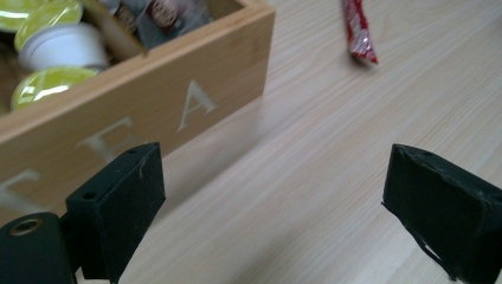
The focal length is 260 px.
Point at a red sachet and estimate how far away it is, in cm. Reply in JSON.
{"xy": [360, 42], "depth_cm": 23.9}
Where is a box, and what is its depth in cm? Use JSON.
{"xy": [158, 98], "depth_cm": 13.8}
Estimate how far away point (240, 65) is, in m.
0.167
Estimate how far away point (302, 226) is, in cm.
16.1
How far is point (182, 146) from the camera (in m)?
0.185
